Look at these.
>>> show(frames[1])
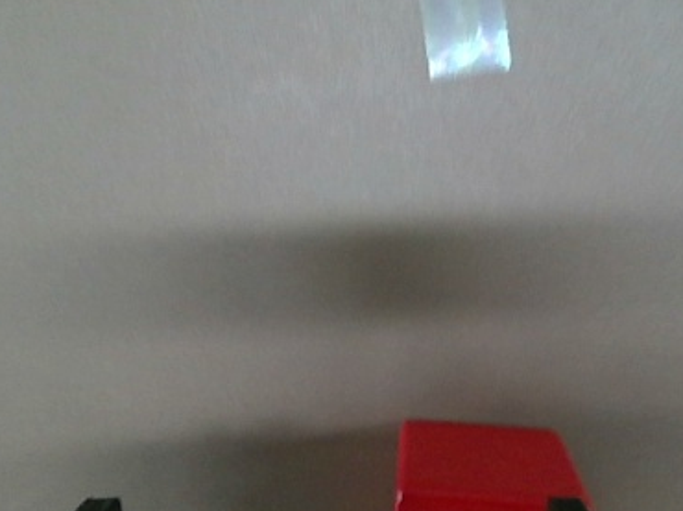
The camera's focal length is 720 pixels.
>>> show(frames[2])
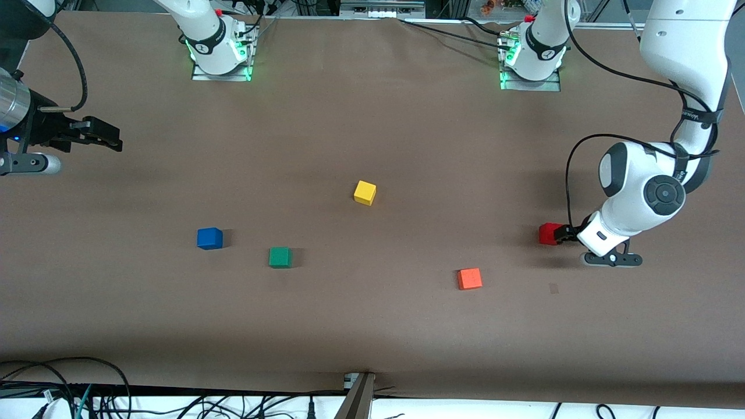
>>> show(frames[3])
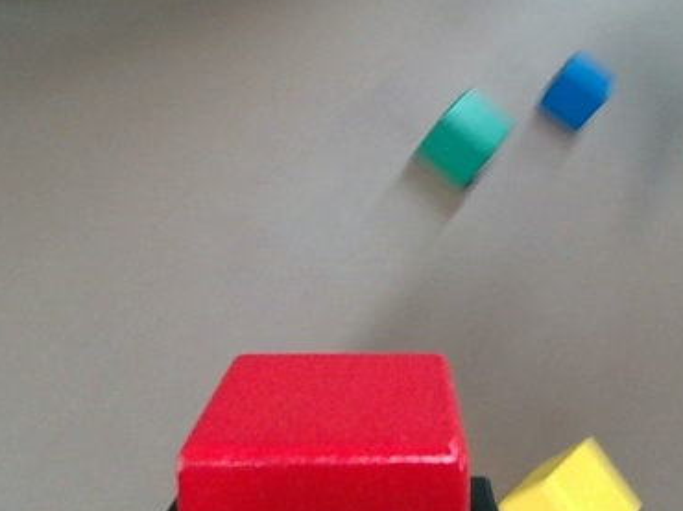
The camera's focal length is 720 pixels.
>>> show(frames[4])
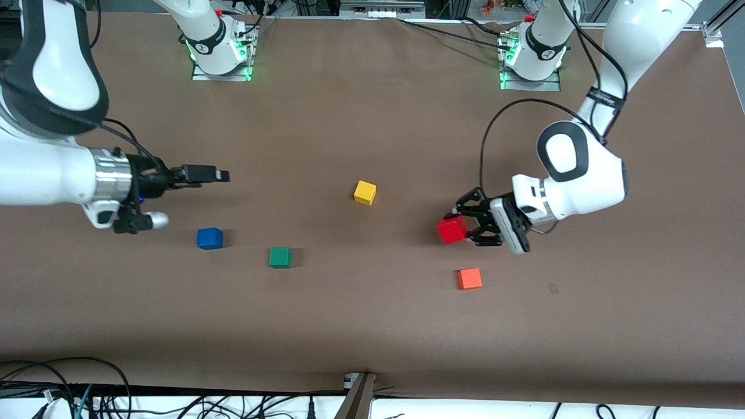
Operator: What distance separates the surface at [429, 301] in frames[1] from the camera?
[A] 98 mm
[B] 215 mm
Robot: B
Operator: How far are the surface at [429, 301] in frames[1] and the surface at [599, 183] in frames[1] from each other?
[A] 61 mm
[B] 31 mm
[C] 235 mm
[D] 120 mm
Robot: A
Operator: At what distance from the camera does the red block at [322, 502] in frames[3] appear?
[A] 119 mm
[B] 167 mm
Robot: A
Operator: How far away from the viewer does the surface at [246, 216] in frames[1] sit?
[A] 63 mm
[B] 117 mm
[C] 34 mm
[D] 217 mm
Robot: D
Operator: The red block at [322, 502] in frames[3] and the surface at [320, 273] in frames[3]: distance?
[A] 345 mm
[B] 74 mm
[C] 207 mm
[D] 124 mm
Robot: A
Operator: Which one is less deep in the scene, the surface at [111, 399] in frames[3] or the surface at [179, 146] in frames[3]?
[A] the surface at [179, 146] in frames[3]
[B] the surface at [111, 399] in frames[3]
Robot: B
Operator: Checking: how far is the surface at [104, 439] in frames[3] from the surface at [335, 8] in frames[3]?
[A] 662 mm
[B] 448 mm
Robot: B
